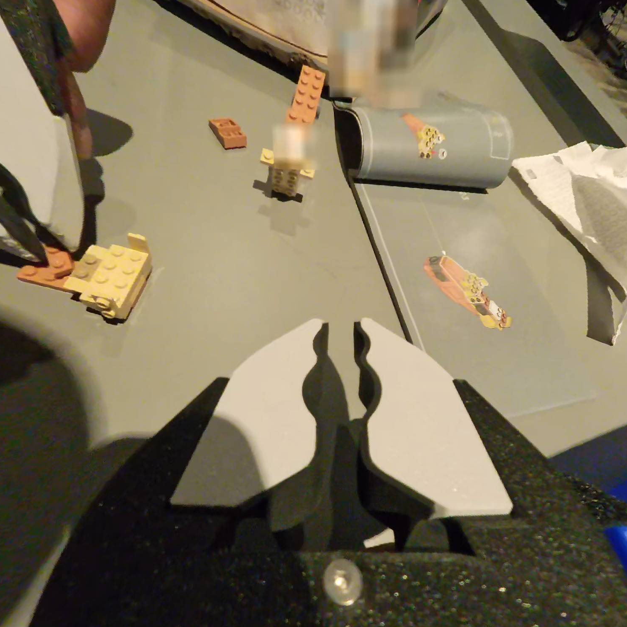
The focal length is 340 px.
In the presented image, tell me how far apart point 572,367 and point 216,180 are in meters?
0.27

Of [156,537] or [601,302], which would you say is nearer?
[156,537]

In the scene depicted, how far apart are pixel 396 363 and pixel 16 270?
178mm

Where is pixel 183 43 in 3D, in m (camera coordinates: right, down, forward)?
(-0.098, -0.208, 0.302)

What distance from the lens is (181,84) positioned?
0.900 feet

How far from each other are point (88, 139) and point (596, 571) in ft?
0.77

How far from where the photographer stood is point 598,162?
0.36 metres

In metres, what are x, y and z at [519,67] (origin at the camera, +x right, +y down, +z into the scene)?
(0.283, -0.327, 0.474)

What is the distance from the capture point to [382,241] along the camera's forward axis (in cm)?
23.1

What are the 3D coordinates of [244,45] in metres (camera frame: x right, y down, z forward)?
(-0.054, -0.225, 0.324)

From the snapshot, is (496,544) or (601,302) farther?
(601,302)

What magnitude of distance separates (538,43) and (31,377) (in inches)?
30.03

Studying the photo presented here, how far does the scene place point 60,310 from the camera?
0.17m

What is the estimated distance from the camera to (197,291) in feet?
0.61

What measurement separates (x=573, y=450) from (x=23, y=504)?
26.4cm

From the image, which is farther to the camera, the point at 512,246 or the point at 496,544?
the point at 512,246

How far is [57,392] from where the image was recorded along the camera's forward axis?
14.6cm

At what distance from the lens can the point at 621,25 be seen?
4.02 meters

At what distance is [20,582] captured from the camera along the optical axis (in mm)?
112

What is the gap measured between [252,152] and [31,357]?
0.597 feet

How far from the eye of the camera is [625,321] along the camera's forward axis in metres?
0.25
